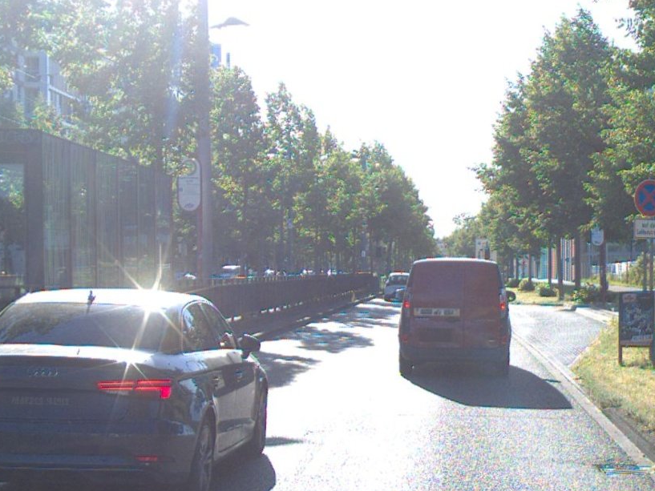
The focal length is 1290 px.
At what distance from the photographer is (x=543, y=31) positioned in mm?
63521

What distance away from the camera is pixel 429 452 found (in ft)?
37.5

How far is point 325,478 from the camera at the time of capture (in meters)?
10.0

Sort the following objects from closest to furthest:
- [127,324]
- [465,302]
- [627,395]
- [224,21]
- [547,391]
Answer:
[127,324] → [627,395] → [547,391] → [465,302] → [224,21]

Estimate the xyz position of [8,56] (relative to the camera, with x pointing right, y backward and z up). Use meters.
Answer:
(-3.57, -15.09, 2.02)

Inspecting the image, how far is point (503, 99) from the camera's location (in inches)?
2494

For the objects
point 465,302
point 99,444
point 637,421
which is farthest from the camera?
point 465,302

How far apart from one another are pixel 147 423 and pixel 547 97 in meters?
46.1

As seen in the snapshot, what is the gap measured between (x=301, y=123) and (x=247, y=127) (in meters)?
10.8

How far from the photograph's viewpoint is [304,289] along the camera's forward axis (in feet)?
143

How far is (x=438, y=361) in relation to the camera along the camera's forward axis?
65.8ft

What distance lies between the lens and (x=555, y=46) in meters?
53.4

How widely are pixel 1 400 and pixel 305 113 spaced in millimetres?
37472

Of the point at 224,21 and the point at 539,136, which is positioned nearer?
the point at 224,21

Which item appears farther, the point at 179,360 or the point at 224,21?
the point at 224,21

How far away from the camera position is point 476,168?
74044 mm

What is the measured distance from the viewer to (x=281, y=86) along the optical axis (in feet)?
146

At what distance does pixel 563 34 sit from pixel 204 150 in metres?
26.9

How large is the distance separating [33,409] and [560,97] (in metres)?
45.5

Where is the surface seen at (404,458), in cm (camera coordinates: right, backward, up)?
(66, -1107, -174)

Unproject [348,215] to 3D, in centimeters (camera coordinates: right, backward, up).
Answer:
(108, -6532, 141)

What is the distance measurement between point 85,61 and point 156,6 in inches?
66.3

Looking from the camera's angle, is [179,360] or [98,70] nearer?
[179,360]
